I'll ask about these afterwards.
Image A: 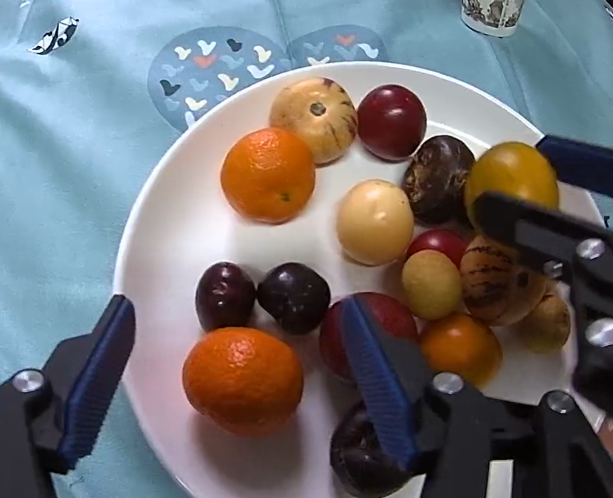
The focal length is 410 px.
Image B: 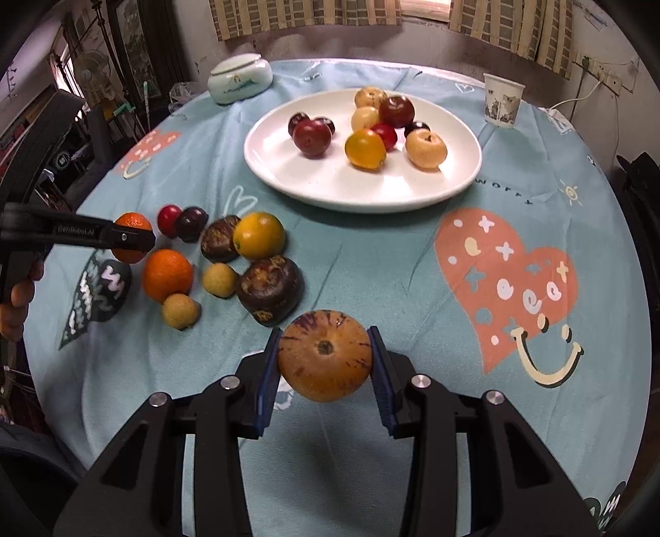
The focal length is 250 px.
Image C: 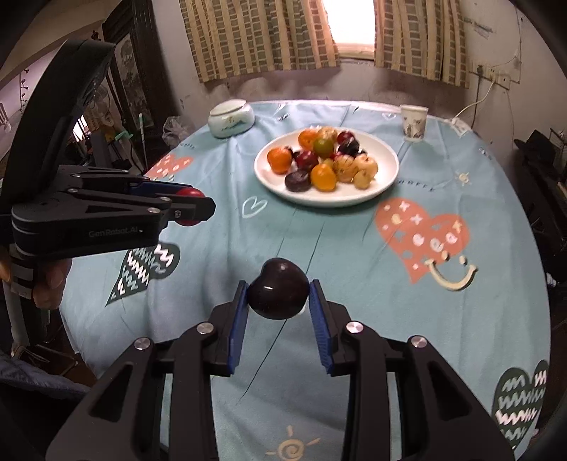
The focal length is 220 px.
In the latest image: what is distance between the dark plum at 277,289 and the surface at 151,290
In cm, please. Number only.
24.2
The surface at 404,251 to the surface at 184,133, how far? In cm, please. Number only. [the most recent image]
127.5
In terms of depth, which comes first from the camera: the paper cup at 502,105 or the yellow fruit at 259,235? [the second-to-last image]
yellow fruit
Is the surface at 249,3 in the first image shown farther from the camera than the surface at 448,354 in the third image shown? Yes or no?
Yes.
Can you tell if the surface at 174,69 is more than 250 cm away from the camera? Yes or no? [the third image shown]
No.
